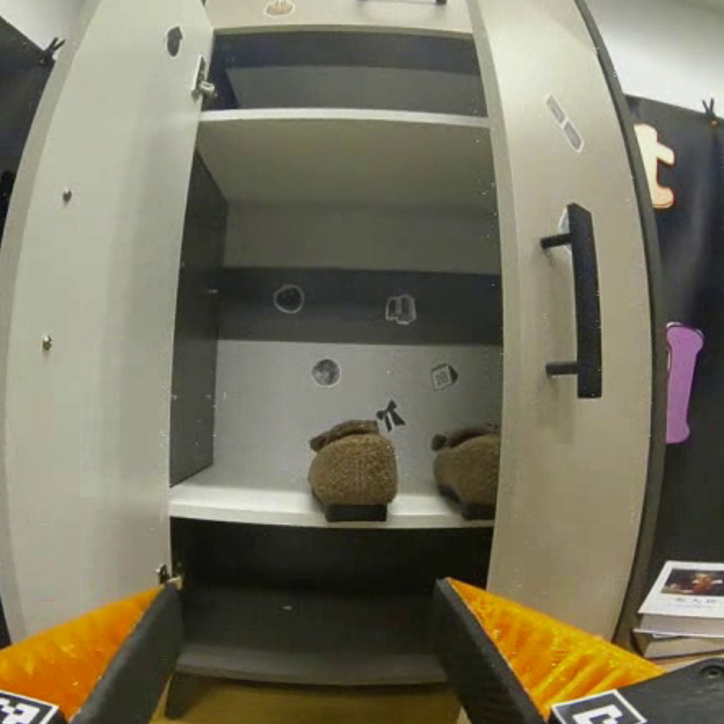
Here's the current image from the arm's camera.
**Question:** If you stood in front of the camera, facing it, which way, right or left, would you turn your head to look straight at the black handle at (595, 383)? Answer in JSON.
**Answer:** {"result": "left"}

**Question:** Slicing the image top to bottom at a point between the brown fuzzy slipper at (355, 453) and the black handle, would the brown fuzzy slipper be in the right or left half? Answer in JSON.
**Answer:** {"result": "left"}

